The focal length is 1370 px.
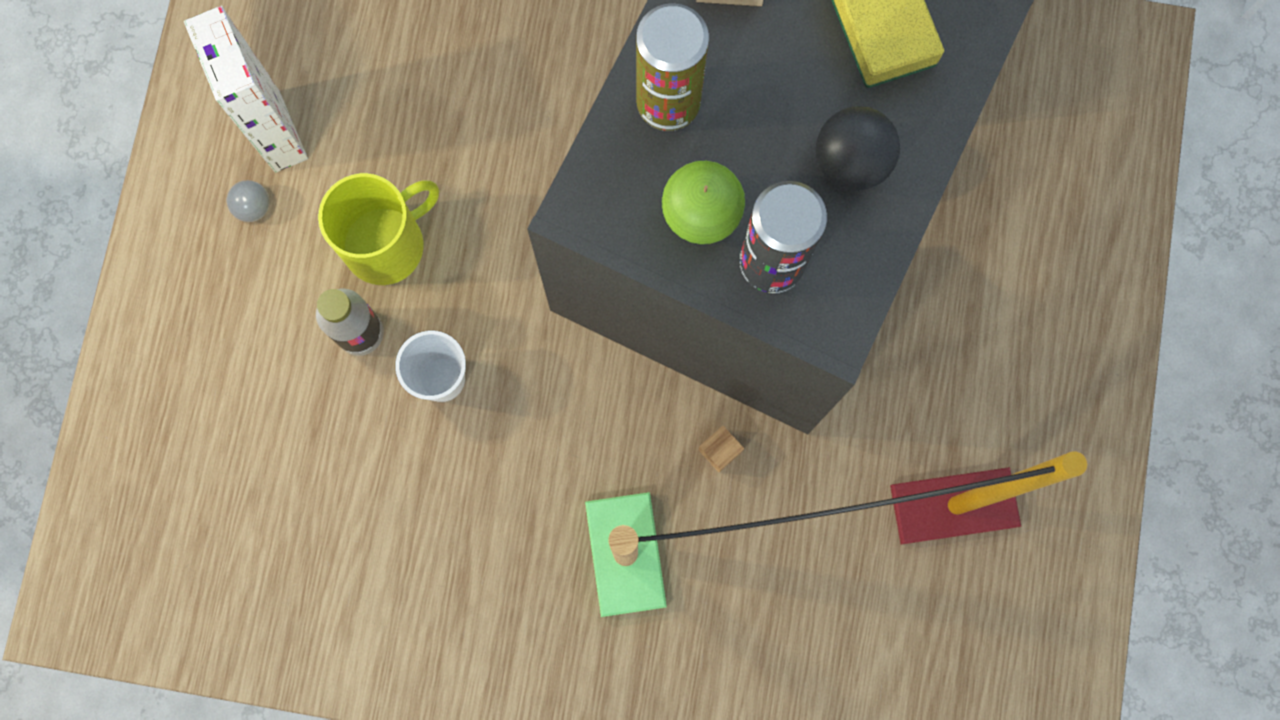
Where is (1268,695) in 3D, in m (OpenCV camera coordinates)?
(1.004, 0.536, 2.192)

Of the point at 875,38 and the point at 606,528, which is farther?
the point at 606,528

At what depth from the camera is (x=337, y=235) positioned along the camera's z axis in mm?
1388

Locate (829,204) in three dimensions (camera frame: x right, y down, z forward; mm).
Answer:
(155, -127, 1122)

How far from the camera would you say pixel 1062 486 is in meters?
1.38

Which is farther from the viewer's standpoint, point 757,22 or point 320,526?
point 320,526

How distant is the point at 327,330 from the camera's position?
1.31m

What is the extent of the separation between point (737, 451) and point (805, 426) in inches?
2.82

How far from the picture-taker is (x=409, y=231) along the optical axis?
1.34 m

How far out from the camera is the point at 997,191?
4.728 ft

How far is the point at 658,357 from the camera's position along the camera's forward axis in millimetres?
1377

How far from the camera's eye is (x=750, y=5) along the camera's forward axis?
3.787 ft

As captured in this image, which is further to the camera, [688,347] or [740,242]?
[688,347]

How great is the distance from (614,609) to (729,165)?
470 mm

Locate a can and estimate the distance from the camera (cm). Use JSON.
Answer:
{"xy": [782, 236], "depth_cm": 97.8}

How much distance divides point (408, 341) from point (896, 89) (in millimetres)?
519

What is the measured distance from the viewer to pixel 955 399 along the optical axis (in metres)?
1.40

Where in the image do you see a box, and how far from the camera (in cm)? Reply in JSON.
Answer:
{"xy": [245, 89], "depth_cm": 124.4}

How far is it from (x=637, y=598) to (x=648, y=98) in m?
0.52
